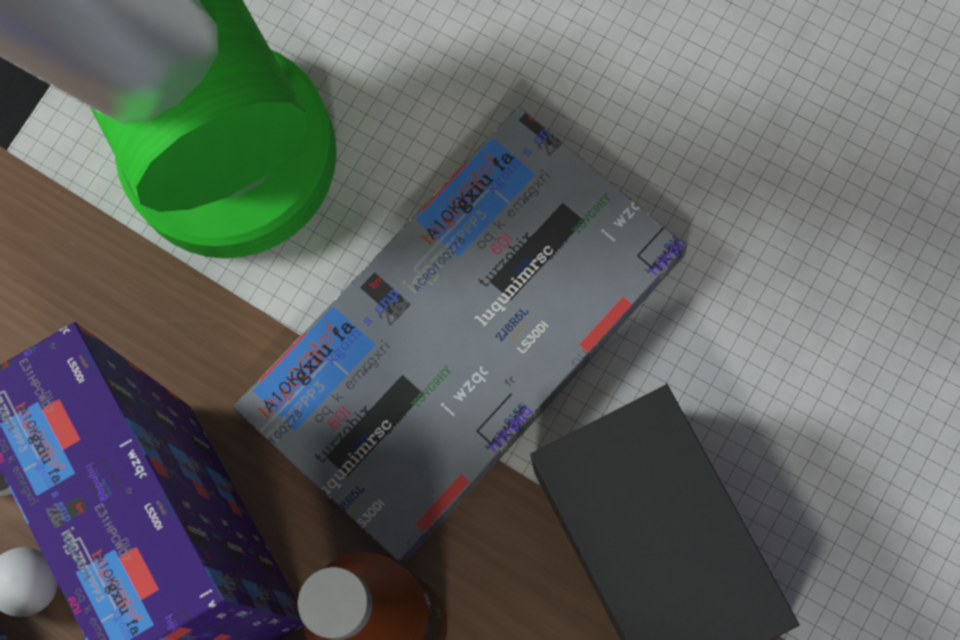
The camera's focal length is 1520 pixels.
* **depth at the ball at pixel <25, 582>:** 86.4 centimetres.
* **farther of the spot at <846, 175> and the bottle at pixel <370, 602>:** The spot at <846, 175>.
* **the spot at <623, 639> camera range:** 82.8 centimetres.
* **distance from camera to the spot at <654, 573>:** 80.5 centimetres.
